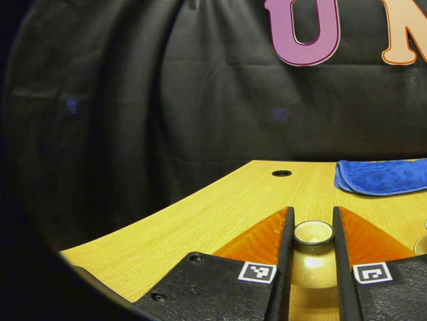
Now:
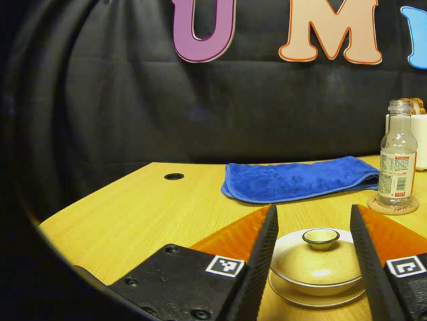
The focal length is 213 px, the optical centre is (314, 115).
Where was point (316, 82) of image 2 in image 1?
[415, 84]
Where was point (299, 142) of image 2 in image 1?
[400, 142]
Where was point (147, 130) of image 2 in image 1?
[249, 129]
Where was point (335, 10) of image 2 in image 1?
[426, 15]
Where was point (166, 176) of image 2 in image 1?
[273, 173]
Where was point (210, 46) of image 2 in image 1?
[315, 50]
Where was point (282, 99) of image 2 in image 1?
[386, 100]
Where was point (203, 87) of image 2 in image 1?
[308, 89]
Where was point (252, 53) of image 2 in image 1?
[355, 57]
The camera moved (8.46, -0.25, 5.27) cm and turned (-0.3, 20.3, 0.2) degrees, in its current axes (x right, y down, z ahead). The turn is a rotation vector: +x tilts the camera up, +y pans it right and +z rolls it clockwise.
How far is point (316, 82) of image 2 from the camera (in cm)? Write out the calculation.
In image 1: (415, 84)
Lens distortion: too large to triangulate
Estimated depth ≈ 64.8 cm
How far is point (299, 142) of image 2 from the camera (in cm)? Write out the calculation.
In image 1: (400, 142)
Lens distortion: too large to triangulate
Estimated depth ≈ 66.7 cm
